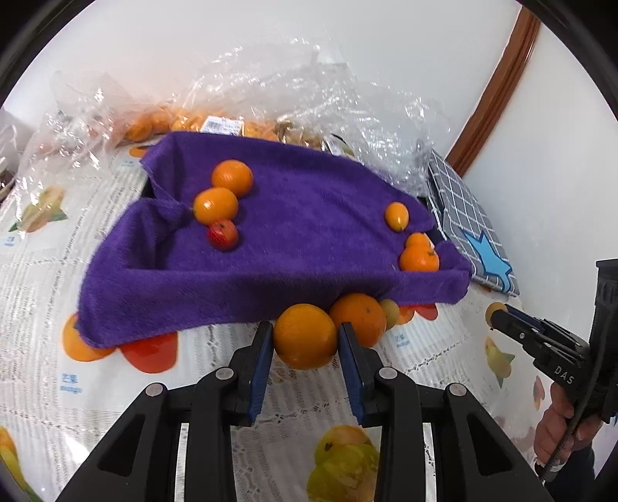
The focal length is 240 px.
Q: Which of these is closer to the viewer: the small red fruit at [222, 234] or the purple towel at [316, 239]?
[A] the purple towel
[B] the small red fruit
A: B
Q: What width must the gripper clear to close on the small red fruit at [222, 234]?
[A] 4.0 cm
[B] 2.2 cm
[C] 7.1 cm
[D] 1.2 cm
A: B
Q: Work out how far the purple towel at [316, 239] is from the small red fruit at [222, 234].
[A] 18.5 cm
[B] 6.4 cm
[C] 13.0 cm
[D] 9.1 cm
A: D
